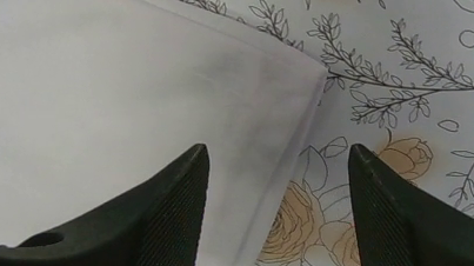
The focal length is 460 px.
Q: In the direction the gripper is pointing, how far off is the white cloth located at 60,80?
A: 3.5cm.
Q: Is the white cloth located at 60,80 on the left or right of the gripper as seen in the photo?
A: Left.
